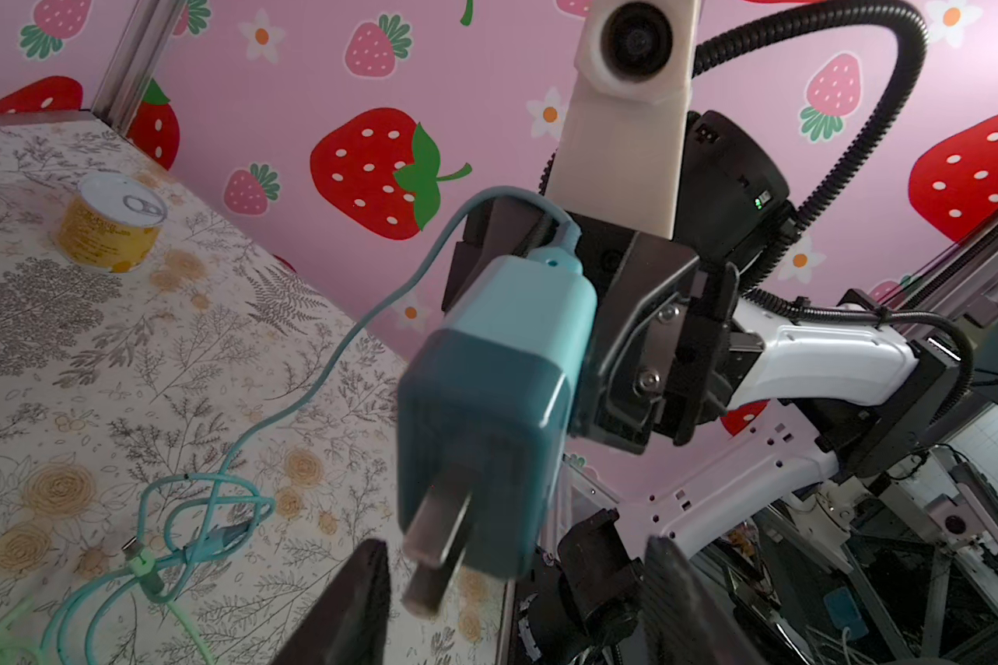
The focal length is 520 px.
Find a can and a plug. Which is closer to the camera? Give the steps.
Can: pixel (113, 222), depth ~ 48.6 cm
Plug: pixel (488, 414), depth ~ 8.0 cm
Compare the depths: 8.0 < 48.6
Answer: plug
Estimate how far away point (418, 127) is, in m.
0.703
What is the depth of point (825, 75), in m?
0.635
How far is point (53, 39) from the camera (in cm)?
59.7
